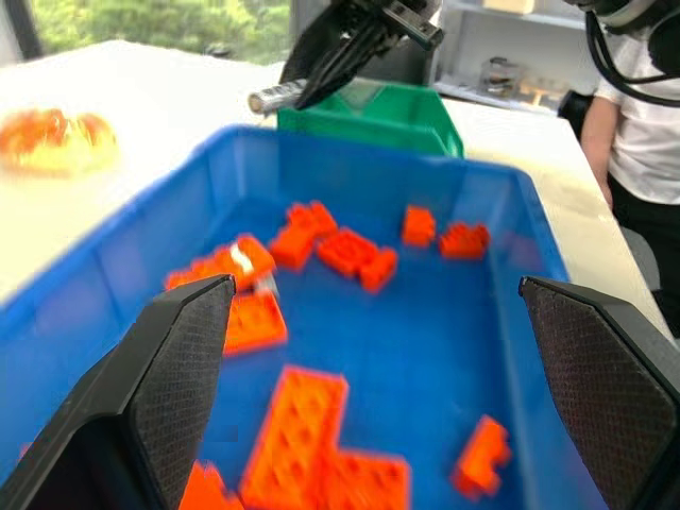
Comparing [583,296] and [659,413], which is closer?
[659,413]

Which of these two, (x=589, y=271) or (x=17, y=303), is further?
(x=589, y=271)

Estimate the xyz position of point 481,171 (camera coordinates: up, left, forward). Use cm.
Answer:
(6.5, -10.4, 30.7)

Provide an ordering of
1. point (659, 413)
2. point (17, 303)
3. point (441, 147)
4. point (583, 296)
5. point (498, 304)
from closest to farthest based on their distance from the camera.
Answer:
1. point (659, 413)
2. point (583, 296)
3. point (17, 303)
4. point (498, 304)
5. point (441, 147)

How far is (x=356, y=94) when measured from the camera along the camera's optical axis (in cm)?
41.2

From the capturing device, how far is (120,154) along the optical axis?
40.9 centimetres

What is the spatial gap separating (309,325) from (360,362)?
3.8 centimetres

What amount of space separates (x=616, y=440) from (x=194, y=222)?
0.863ft

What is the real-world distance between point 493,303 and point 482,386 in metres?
0.067

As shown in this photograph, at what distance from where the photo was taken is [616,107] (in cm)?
107.2

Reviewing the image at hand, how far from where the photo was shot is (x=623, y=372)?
0.215 feet

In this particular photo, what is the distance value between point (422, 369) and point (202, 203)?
182mm

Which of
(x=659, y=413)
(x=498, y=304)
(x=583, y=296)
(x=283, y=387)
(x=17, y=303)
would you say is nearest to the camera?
(x=659, y=413)

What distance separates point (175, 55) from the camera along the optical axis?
713 millimetres

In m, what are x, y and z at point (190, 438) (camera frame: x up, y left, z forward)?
(-0.031, 0.026, 0.072)

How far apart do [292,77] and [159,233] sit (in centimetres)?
14.7

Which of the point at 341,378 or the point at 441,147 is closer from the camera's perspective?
the point at 341,378

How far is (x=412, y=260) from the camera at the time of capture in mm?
298

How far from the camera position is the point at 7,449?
0.161 m

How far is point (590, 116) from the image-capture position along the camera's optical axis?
112.2cm

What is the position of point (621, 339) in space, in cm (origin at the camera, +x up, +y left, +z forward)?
(-1.3, -4.6, 6.8)

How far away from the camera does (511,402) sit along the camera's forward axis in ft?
0.682
